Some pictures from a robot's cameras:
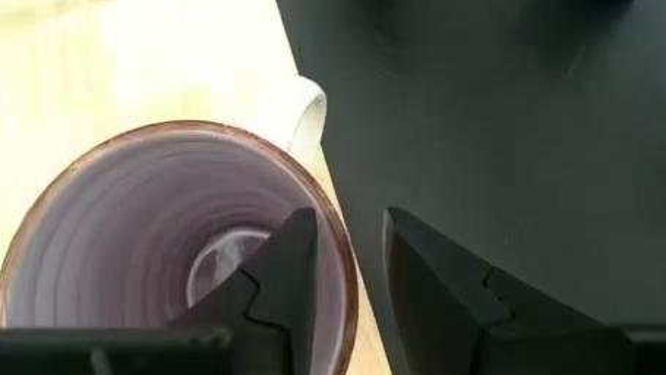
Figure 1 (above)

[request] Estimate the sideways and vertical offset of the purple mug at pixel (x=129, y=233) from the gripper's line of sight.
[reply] Shift 65 millimeters to the left and 18 millimeters down.
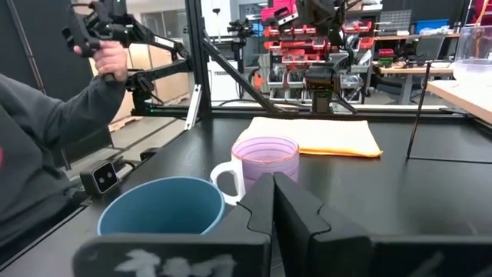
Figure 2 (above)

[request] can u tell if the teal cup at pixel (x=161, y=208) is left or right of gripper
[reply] I'd say left.
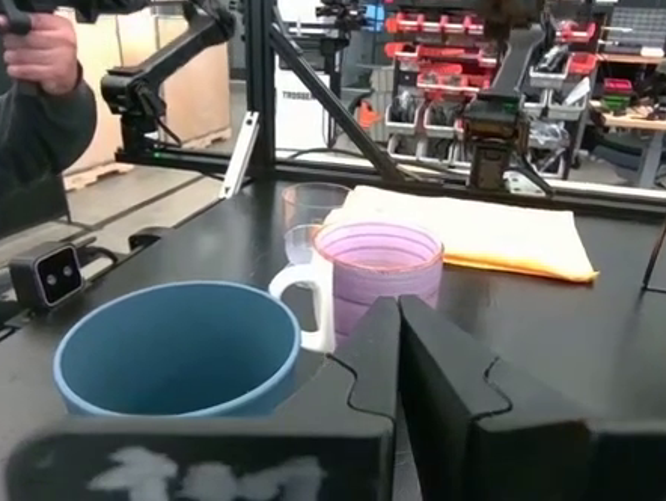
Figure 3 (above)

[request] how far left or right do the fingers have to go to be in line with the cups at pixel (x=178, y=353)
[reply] About 86 millimeters to the left, I think.
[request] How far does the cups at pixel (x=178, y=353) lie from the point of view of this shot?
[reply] 217 millimeters or so.
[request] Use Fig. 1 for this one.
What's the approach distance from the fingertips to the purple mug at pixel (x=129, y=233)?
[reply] That'd be 29 millimeters.
